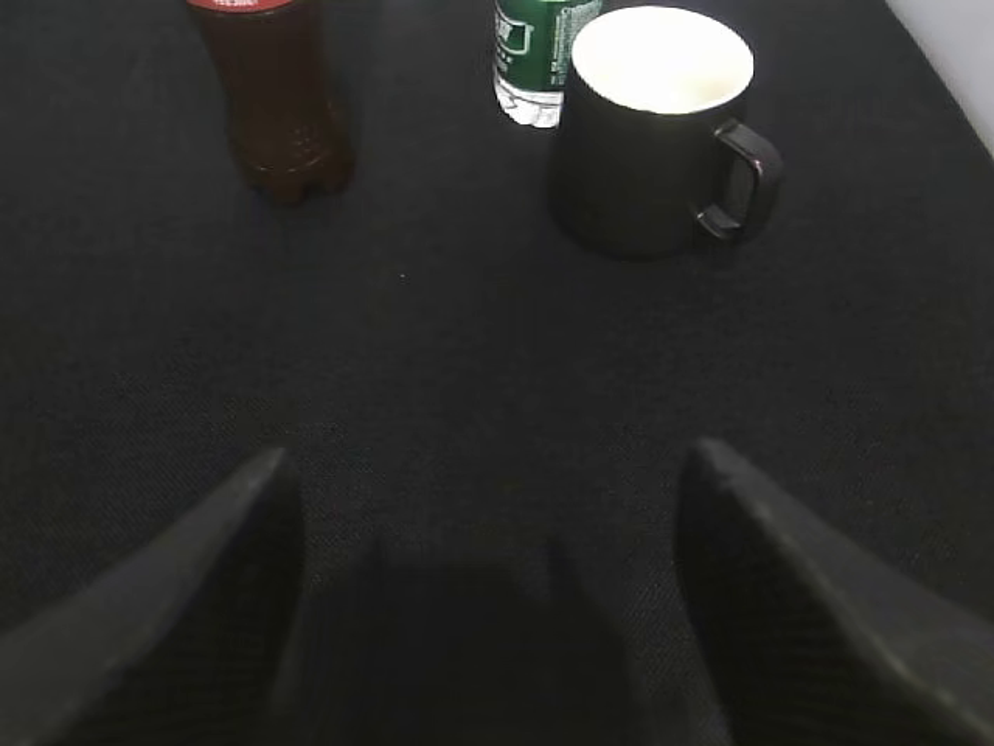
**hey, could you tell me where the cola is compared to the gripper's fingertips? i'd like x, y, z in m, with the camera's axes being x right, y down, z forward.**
-0.099, -0.140, 0.229

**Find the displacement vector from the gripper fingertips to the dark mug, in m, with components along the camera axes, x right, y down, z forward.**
0.065, -0.119, 0.215

